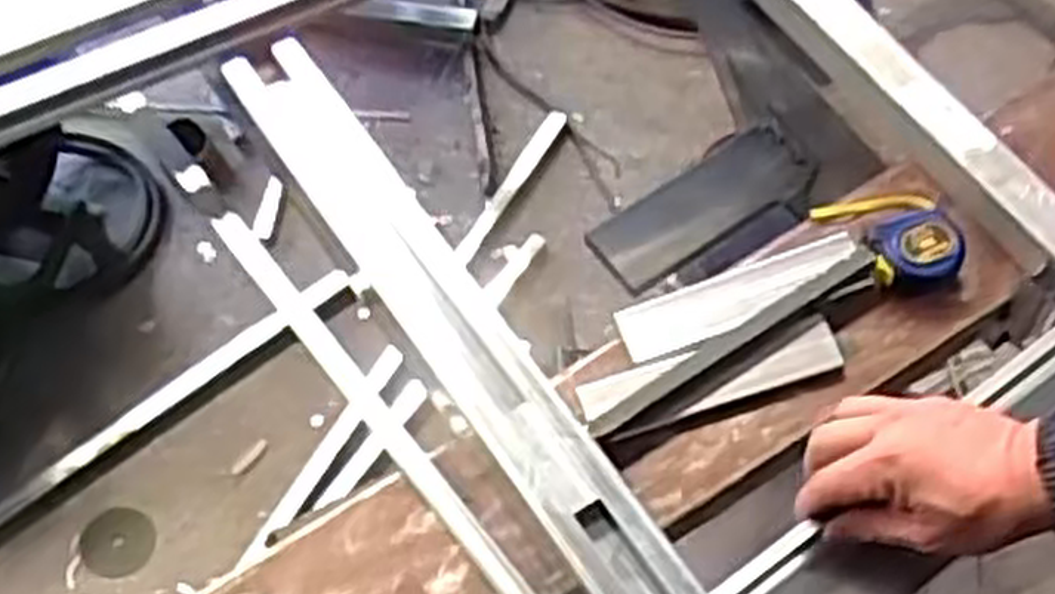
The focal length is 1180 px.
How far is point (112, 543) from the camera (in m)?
1.557
